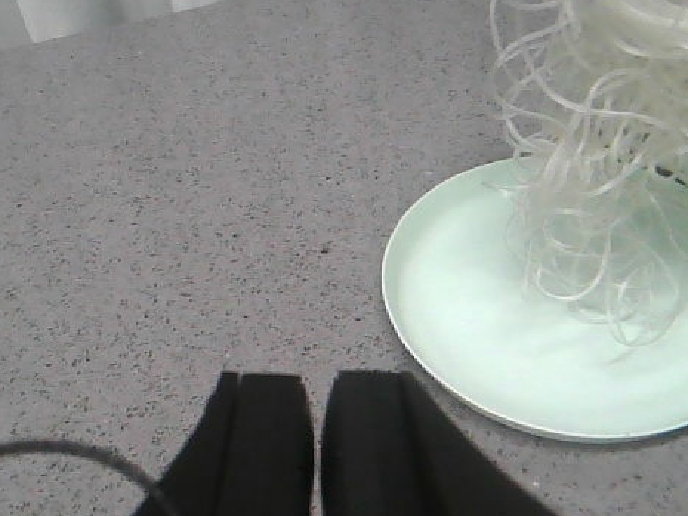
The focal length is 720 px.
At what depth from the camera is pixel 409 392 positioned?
108mm

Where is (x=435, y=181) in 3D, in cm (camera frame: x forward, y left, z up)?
(45.4, -5.7, 4.8)

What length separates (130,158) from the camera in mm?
500

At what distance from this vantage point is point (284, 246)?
1.397 ft

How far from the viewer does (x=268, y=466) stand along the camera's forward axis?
0.090 metres

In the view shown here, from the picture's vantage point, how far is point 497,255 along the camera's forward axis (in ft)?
1.317

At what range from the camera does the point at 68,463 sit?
338 millimetres

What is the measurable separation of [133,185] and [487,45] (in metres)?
0.285

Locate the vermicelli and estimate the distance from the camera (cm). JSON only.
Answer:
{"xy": [629, 96], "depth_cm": 29.9}

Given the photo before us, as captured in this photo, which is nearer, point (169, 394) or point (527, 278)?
point (169, 394)

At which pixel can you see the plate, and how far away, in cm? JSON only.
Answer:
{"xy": [496, 348], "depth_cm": 35.8}

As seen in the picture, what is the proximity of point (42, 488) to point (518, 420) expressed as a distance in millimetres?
217

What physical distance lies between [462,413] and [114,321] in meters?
0.194

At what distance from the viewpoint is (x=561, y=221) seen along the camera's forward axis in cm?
38.5

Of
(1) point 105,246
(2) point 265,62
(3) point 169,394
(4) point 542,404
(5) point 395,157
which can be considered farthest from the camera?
(2) point 265,62

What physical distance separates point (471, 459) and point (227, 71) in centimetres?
52.1

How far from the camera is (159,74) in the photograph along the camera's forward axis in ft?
1.883

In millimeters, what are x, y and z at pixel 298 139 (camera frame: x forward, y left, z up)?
(497, 32, 81)

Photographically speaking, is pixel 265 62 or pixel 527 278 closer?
pixel 527 278
